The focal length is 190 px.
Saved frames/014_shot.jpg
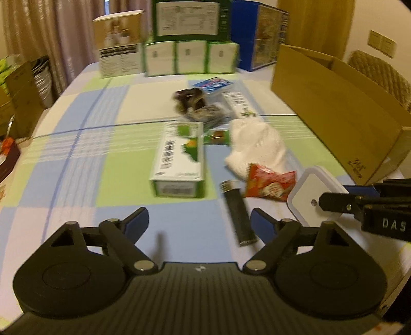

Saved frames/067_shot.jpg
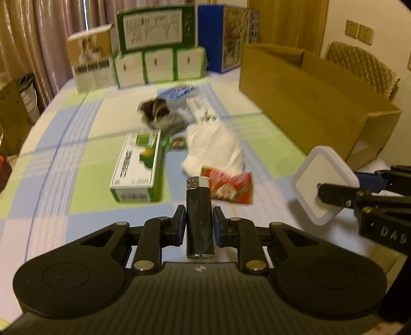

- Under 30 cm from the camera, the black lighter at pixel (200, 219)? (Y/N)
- Y
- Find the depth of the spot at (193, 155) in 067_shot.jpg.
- Maybe 26.7 cm.
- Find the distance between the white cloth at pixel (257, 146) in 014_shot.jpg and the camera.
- About 24.1 cm.
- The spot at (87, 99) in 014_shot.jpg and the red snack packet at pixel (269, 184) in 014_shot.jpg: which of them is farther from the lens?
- It's the spot at (87, 99) in 014_shot.jpg.
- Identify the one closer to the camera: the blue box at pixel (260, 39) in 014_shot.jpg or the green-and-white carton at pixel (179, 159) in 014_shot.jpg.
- The green-and-white carton is in front.
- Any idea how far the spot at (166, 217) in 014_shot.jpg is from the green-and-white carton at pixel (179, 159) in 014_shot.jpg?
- Somewhere around 7.0 cm.
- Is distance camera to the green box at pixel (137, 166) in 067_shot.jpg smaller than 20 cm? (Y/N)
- N
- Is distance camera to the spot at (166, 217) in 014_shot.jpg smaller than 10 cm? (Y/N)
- N
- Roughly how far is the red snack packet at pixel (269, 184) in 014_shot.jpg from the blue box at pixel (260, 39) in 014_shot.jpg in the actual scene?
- The distance is about 48.6 cm.
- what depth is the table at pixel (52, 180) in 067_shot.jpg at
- Roughly 25.7 cm.
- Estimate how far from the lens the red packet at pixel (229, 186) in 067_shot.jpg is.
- Depth: 23.1 cm.
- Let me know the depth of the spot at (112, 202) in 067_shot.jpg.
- Maybe 23.6 cm.
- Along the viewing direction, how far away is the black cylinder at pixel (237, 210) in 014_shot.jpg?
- About 20.5 cm.
